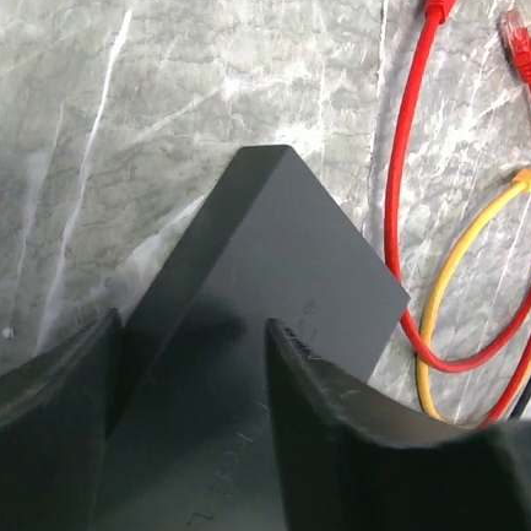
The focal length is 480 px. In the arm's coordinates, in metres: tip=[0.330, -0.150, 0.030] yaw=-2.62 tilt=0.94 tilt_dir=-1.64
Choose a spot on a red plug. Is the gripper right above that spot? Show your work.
Red plug: pixel (516, 37)
Where the gripper would land: (192, 327)
Offset right in the image ≈ 0.220 m
Offset up in the image ≈ 0.131 m
Image right, in the arm's axes = (cos(yaw), sin(yaw)) = (cos(-2.62), sin(-2.62)) = (-0.867, -0.498)
Image up, in the arm's axes = (-sin(yaw), cos(yaw)) = (0.498, -0.867)
Move = offset right × image right + offset up × image up = 0.220 × (-0.867, -0.498) + 0.131 × (0.498, -0.867) = (-0.126, -0.223) m
Goal = tip + move = (0.330, -0.150) + (-0.126, -0.223) = (0.204, -0.373) m
Length of the move = √((-0.126)² + (-0.223)²) = 0.256 m
Lined up (within 0.02 m)? 0.256 ≥ 0.02, so no
